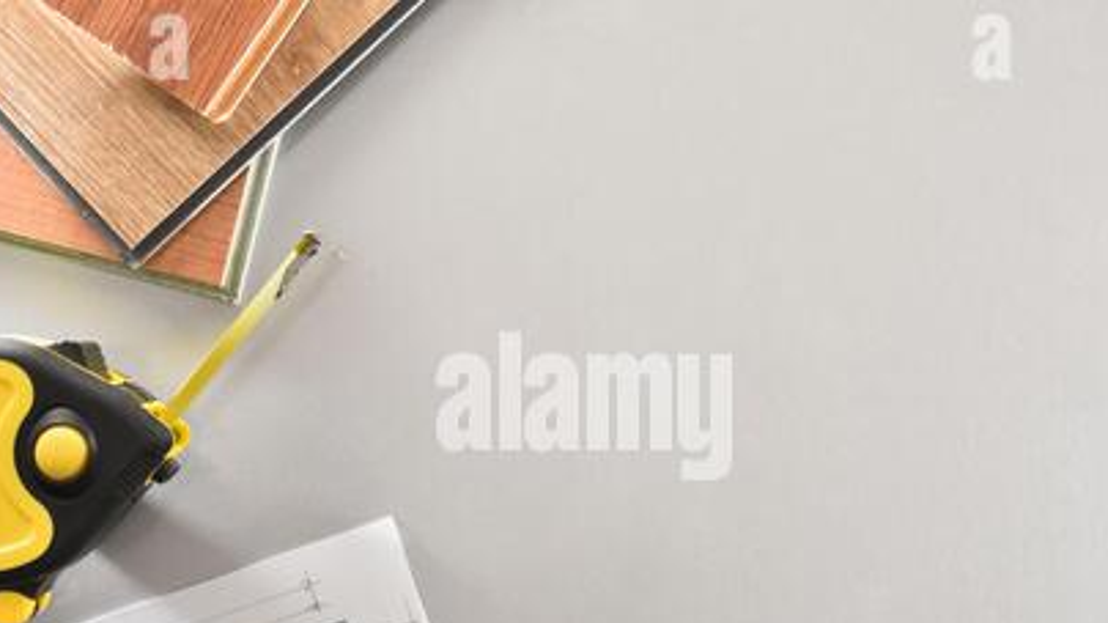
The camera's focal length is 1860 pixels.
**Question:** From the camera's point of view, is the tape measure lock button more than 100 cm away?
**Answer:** No

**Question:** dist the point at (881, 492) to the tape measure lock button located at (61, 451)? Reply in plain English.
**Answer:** The estimated distance from the tape measure lock button located at (61, 451) to the point at (881, 492) is 23.2 cm.

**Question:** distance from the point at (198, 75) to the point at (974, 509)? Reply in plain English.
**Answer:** As the crow flies, the point at (198, 75) to the point at (974, 509) is 25.3 cm.

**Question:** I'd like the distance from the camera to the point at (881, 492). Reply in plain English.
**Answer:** The image puts the point at (881, 492) at a depth of 54.5 cm.

